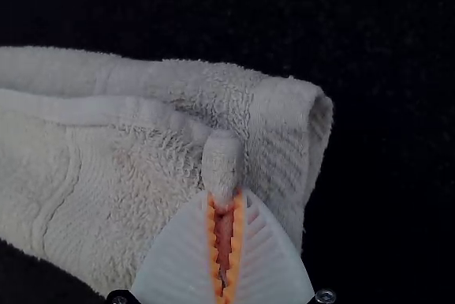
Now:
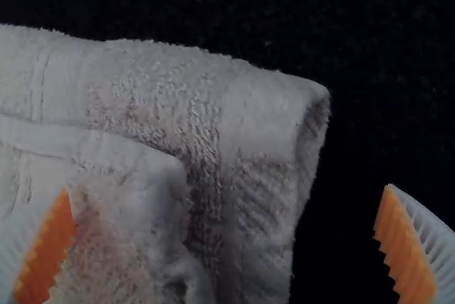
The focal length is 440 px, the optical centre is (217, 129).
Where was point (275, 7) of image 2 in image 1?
[292, 37]
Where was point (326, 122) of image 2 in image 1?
[331, 129]
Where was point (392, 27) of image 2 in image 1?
[385, 52]
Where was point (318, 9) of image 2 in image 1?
[326, 38]
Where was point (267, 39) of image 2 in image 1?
[286, 64]
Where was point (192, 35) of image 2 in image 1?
[226, 60]
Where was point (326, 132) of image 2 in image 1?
[332, 137]
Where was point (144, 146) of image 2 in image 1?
moved
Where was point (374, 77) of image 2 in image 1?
[369, 93]
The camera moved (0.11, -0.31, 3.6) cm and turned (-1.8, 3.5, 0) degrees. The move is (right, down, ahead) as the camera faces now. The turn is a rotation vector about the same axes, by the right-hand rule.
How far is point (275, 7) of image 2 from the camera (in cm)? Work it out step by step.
Same point in image 1: (292, 37)
Lens distortion: too large to triangulate
Estimated depth ~ 13.6 cm
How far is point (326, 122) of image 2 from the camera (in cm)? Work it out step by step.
Same point in image 1: (331, 129)
Lens distortion: small
Corrected for the turn = (331, 129) rotated by (1.8, -3.5, 0) degrees = (303, 115)
Disparity in x = 303 - 326 = -23 px
Pixels from centre = 303 - 217 = 86 px
Depth = (focal length * move right - pixels from centre * move ahead) / disparity = (440 * 0.11 - 86 * 3.6) / (-23) = (48.4 - 309.6) / (-23) = -261.2 / (-23) = 11.4 cm
